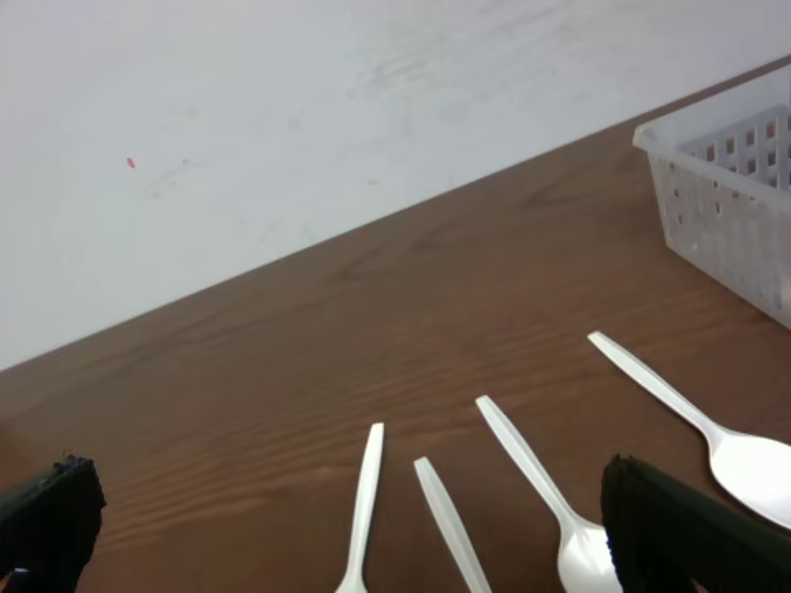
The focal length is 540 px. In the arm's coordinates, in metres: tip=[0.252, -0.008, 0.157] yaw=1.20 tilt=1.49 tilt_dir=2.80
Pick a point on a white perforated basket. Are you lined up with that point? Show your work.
White perforated basket: at (760, 150)
Going straight down, the gripper lands: below the image
Error right in the image ≈ 0.252 m
Error up in the image ≈ 0.288 m
Image right, in the arm's axes = (cos(yaw), sin(yaw)) = (cos(1.20), sin(1.20)) = (0.362, 0.932)
Image up, in the arm's axes = (-sin(yaw), cos(yaw)) = (-0.932, 0.362)
Move = error right × image right + error up × image up = 0.252 × (0.362, 0.932) + 0.288 × (-0.932, 0.362) = (-0.177, 0.339) m
Target = tip + move = (0.252, -0.008) + (-0.177, 0.339) = (0.075, 0.331) m
Distance to move = √((-0.177)² + 0.339²) = 0.382 m
Lined up (within 0.02 m)? 0.382 ≥ 0.02, so no
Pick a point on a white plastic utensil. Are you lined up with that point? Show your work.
White plastic utensil: at (445, 513)
Going straight down, the gripper lands: below the image
Error right in the image ≈ -0.007 m
Error up in the image ≈ 0.114 m
Image right, in the arm's axes = (cos(yaw), sin(yaw)) = (cos(1.20), sin(1.20)) = (0.362, 0.932)
Image up, in the arm's axes = (-sin(yaw), cos(yaw)) = (-0.932, 0.362)
Move = error right × image right + error up × image up = -0.007 × (0.362, 0.932) + 0.114 × (-0.932, 0.362) = (-0.109, 0.035) m
Target = tip + move = (0.252, -0.008) + (-0.109, 0.035) = (0.143, 0.027) m
Distance to move = √((-0.109)² + 0.035²) = 0.114 m
Lined up (within 0.02 m)? 0.114 ≥ 0.02, so no
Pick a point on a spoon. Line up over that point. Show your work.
Spoon: at (775, 478)
Going straight down, the gripper lands: below the image
Error right in the image ≈ 0.133 m
Error up in the image ≈ 0.087 m
Image right, in the arm's axes = (cos(yaw), sin(yaw)) = (cos(1.20), sin(1.20)) = (0.362, 0.932)
Image up, in the arm's axes = (-sin(yaw), cos(yaw)) = (-0.932, 0.362)
Move = error right × image right + error up × image up = 0.133 × (0.362, 0.932) + 0.087 × (-0.932, 0.362) = (-0.033, 0.155) m
Target = tip + move = (0.252, -0.008) + (-0.033, 0.155) = (0.219, 0.147) m
Distance to move = √((-0.033)² + 0.155²) = 0.158 m
Lined up before the move (within 0.02 m)? 0.158 ≥ 0.02, so no
